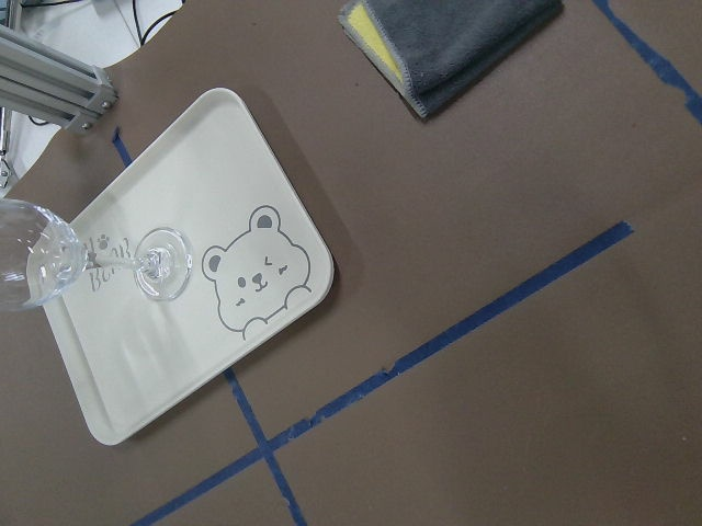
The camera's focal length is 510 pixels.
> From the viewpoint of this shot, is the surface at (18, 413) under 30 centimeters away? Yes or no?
No
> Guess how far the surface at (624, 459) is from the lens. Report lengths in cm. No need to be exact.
31
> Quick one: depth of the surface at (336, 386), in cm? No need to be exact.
40
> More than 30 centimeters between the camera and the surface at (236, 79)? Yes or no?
Yes
